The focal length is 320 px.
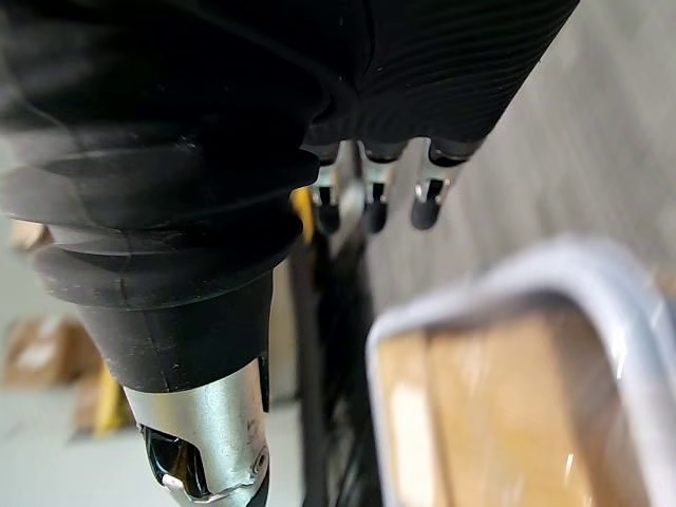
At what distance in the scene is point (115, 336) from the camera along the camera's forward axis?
0.227 feet

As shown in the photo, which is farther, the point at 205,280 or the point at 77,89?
the point at 205,280

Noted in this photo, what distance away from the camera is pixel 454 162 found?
0.427 ft

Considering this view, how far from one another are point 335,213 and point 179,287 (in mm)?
135

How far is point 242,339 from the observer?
0.081 m

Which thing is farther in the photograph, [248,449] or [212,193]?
[248,449]

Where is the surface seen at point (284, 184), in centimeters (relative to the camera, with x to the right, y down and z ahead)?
(-0.9, -1.6, 6.3)

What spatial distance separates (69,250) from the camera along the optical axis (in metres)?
0.060

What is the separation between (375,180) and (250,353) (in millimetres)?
112

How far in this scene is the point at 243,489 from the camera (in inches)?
3.71

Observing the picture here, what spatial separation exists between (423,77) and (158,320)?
76 millimetres

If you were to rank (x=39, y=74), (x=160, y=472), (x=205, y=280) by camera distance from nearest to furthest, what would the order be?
(x=39, y=74) → (x=205, y=280) → (x=160, y=472)

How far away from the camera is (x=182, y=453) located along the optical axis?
87mm

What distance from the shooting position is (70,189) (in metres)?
0.050

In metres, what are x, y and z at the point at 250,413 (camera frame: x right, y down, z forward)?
(-0.023, 0.044, 0.096)

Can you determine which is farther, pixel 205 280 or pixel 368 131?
pixel 368 131

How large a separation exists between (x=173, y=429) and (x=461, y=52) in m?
0.110

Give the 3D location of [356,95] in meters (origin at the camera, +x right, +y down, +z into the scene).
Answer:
(0.006, -0.037, 0.068)

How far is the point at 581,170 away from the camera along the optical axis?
63.3 cm

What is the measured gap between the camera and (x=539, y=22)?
0.199ft

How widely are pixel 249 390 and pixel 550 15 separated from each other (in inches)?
4.41

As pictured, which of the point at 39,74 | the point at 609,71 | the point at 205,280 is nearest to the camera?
the point at 39,74

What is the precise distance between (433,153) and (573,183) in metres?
0.707
